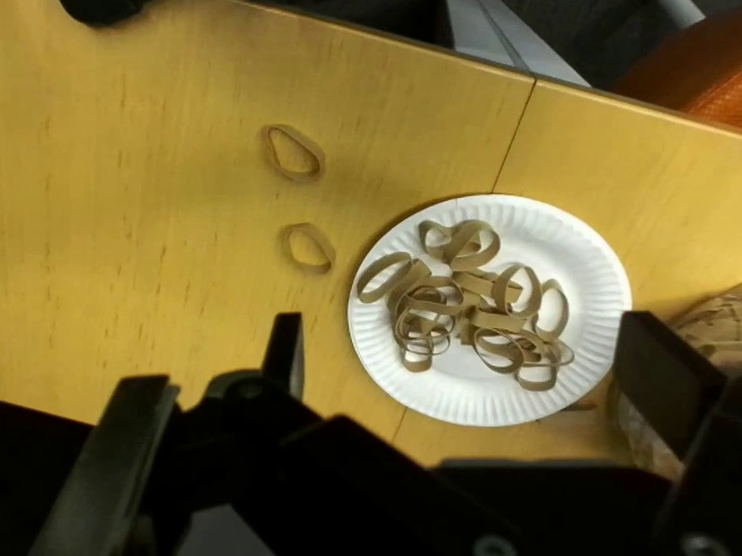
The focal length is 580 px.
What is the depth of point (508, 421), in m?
0.541
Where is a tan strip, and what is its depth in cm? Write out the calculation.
Pixel: (313, 175)
Edges: (262, 131), (321, 176)
Size in pixels = sqrt((321 - 262)^2 + (176 - 131)^2) = 74 px
Actual size: about 5.5 cm
Distance from the camera = focal length * actual size / size in pixels = 580 * 5.5 / 74 = 43.1 cm
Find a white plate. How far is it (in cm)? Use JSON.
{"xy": [459, 393], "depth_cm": 53.7}
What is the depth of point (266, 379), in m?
0.119
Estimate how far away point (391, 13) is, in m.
1.122
